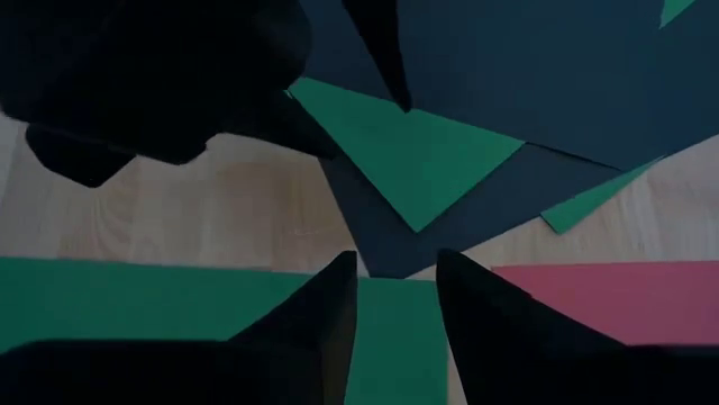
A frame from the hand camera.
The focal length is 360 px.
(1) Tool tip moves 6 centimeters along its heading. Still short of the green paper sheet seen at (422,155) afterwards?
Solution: yes
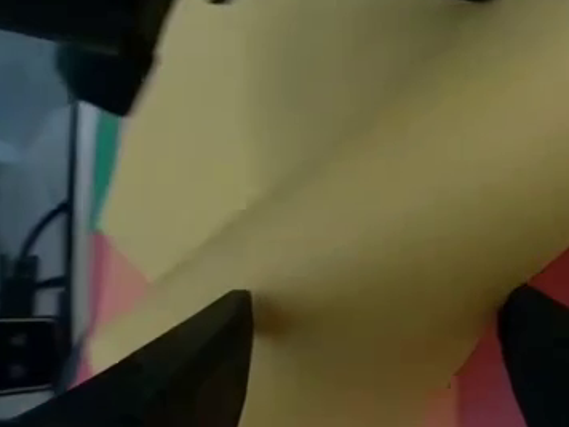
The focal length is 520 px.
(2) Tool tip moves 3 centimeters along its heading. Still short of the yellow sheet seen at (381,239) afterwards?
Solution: no
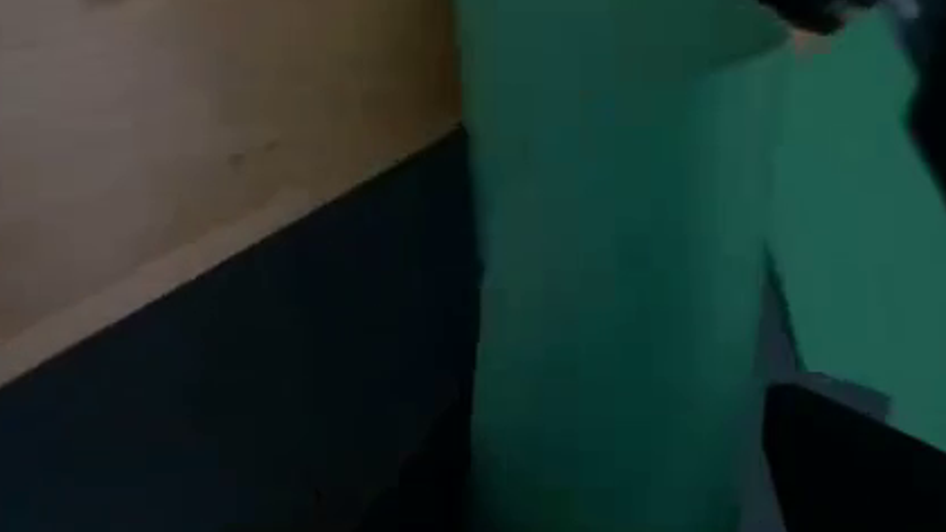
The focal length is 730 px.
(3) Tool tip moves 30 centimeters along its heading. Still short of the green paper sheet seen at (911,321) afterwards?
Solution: no
